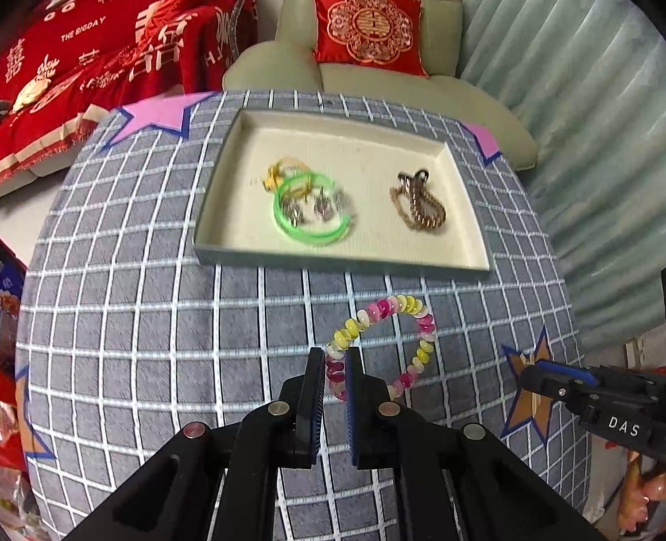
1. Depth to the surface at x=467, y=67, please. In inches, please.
35.2
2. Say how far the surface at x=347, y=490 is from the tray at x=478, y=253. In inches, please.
10.8
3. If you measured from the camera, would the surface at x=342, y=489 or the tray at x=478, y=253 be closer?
surface at x=342, y=489
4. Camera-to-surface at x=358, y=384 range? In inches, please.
3.4
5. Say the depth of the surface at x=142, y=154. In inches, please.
10.7
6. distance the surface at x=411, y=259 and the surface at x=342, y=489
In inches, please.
8.9
